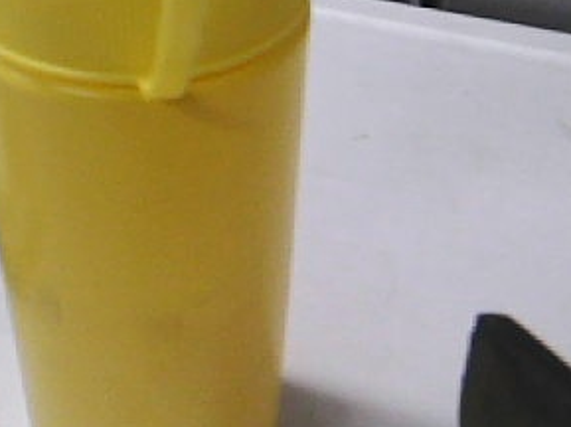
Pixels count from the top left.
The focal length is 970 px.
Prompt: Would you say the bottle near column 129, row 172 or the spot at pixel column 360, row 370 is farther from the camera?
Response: the spot at pixel column 360, row 370

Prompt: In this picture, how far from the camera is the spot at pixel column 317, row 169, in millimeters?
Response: 354 millimeters

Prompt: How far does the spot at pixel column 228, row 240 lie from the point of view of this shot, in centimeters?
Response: 17.6 centimeters

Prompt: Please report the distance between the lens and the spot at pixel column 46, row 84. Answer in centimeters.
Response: 14.8 centimeters

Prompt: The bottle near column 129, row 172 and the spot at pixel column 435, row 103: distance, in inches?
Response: 9.7 inches

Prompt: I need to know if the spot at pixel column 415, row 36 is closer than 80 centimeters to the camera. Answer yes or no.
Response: yes

